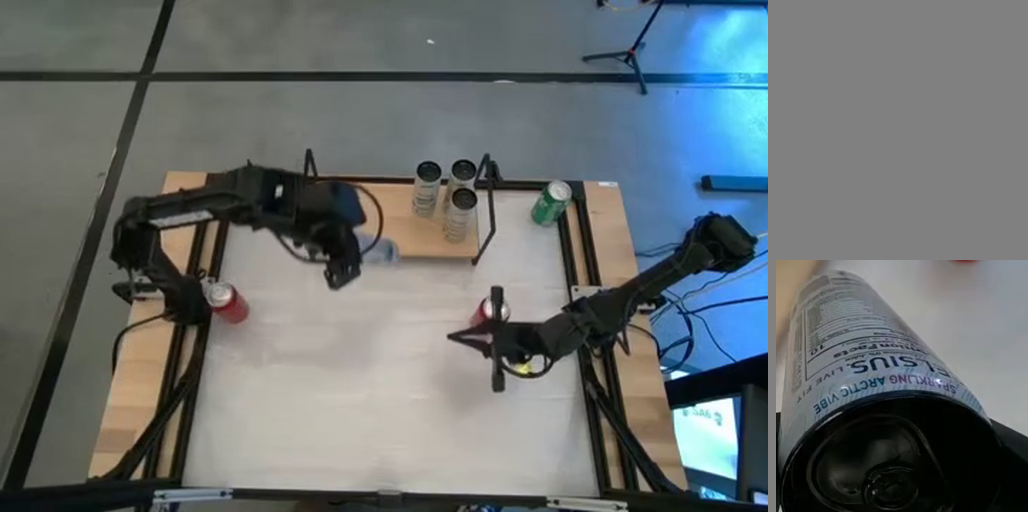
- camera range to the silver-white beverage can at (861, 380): 7.7 cm
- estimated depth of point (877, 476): 8.3 cm
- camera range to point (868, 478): 8.3 cm
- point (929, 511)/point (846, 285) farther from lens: Point (846, 285)
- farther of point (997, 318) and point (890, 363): Point (997, 318)
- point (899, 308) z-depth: 43.1 cm
